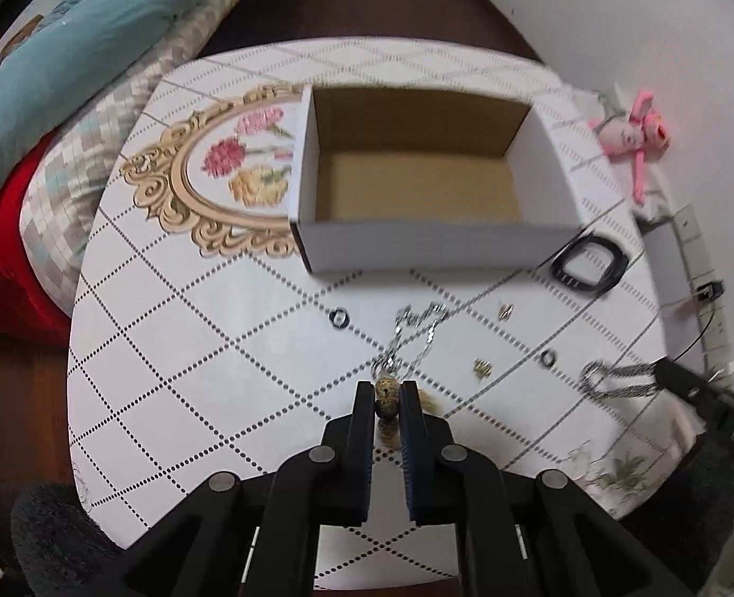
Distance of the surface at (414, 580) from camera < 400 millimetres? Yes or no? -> yes
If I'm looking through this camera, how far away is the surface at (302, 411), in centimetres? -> 20.0 centimetres
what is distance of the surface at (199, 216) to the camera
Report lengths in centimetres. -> 24.2 centimetres
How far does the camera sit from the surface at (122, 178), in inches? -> 10.0 inches
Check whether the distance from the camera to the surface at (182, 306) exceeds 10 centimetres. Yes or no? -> yes
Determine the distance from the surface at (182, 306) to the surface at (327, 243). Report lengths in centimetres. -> 12.7 centimetres
